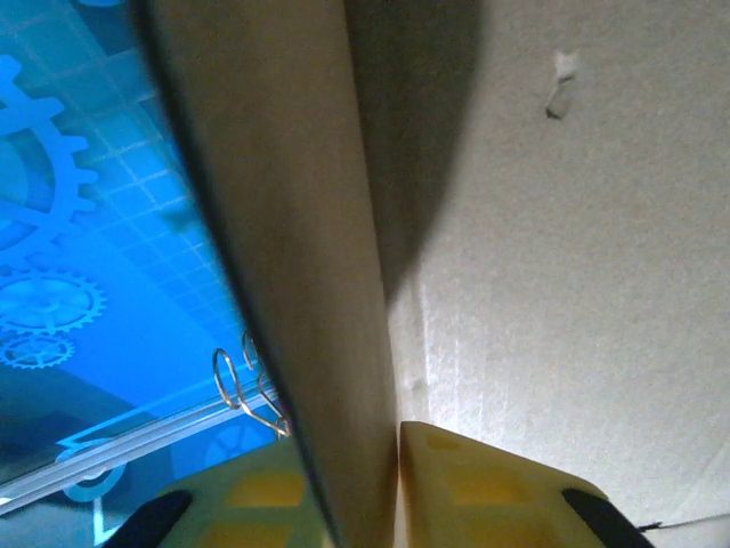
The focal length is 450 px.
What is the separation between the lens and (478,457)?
0.240 ft

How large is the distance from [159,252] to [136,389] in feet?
1.087

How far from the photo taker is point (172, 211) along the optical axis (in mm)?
470

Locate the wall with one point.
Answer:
(308, 285)

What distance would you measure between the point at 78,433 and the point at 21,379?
217 mm

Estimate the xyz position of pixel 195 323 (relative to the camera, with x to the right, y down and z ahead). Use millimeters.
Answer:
(-247, 65, 642)

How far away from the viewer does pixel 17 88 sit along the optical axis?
0.328 m

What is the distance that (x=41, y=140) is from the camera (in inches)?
14.31

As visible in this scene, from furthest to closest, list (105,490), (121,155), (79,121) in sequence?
1. (105,490)
2. (121,155)
3. (79,121)

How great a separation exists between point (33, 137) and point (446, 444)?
42.6 centimetres

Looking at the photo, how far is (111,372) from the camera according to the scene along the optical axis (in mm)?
661

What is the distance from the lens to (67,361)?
604 millimetres

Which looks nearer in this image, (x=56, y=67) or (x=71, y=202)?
(x=56, y=67)

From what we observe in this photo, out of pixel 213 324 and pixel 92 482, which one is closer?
pixel 213 324

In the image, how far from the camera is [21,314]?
1.662 feet

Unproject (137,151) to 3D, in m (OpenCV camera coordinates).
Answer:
(-0.208, -0.115, 0.402)

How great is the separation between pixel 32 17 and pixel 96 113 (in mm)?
75

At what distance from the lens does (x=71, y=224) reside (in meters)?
0.437
